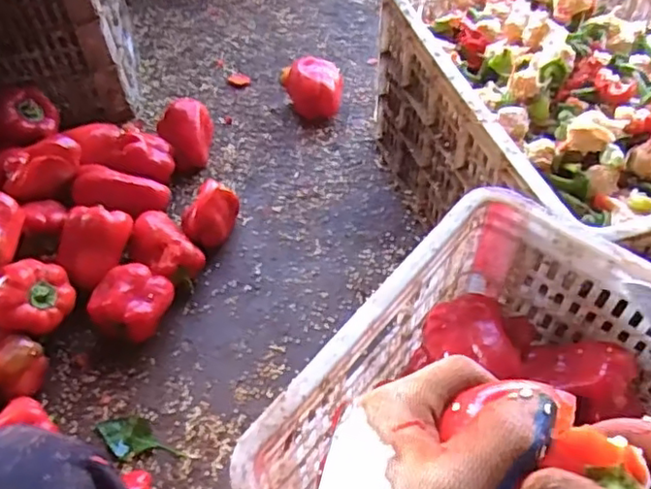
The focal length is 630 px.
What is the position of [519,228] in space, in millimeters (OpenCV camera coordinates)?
(176, -15, 570)

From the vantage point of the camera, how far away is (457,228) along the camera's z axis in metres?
0.553

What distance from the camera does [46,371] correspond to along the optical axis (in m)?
0.771

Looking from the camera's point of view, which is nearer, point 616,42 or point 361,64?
point 616,42

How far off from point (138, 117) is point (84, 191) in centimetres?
24.1

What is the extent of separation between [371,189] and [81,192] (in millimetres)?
417

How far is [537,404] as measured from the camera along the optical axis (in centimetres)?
27.1

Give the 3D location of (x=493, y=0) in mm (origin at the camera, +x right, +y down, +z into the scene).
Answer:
(219, -318, 820)

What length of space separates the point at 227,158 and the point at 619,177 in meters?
0.596

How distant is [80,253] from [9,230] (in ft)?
0.286

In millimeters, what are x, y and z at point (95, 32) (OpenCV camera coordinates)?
(-353, -326, 965)

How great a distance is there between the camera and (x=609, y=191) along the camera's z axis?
60.9cm

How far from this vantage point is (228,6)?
1.276 m

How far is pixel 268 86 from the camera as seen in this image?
44.79 inches

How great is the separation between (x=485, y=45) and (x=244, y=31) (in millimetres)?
594

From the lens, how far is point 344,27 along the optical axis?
1230 millimetres

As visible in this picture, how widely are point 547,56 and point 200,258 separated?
49.0 cm

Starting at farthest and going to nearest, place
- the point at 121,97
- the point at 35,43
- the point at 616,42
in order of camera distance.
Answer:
the point at 121,97, the point at 35,43, the point at 616,42

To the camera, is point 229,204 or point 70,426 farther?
point 229,204

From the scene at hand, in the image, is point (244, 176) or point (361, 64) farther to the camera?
point (361, 64)

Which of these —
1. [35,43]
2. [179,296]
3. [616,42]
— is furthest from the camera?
[35,43]

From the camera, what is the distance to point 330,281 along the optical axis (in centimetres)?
86.1

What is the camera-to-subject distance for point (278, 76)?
3.778 feet
